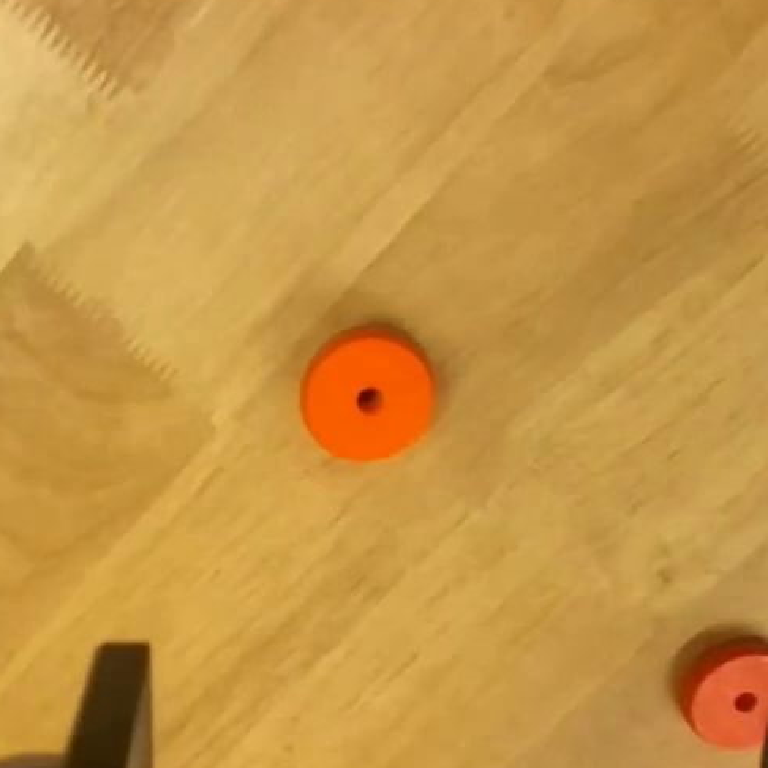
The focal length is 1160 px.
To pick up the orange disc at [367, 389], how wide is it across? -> My estimate is 37 mm.
